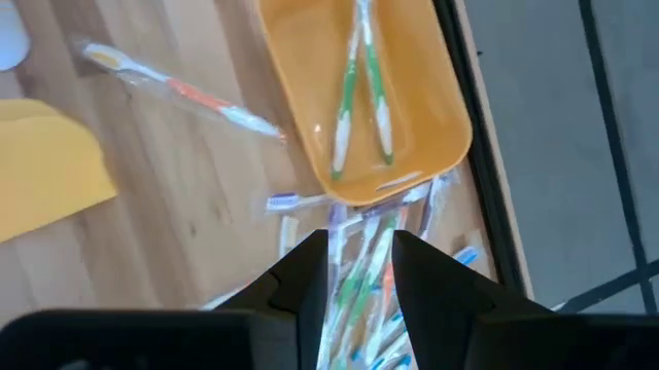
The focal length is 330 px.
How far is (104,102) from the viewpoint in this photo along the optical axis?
294mm

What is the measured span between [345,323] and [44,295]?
275mm

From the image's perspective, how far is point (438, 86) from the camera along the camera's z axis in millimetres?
311

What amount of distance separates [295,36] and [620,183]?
1.948m

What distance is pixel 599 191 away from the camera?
158.4 cm

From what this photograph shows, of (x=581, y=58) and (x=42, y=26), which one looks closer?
(x=42, y=26)

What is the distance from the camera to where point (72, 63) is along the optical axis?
0.940 ft

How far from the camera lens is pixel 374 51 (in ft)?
1.083

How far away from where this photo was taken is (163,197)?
1.009 feet

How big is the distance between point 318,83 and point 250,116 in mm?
77

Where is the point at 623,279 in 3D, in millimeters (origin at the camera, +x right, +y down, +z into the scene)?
(1455, 459, 1638)

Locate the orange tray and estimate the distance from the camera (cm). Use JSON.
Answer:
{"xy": [359, 93], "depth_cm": 35.1}

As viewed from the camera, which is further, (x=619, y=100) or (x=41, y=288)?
(x=619, y=100)

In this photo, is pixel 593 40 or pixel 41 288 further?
pixel 593 40

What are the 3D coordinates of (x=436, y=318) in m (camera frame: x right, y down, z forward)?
(0.023, 0.029, 0.073)

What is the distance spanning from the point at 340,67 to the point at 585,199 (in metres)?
1.717

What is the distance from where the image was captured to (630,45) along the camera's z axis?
5.282ft

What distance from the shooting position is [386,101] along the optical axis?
355 millimetres
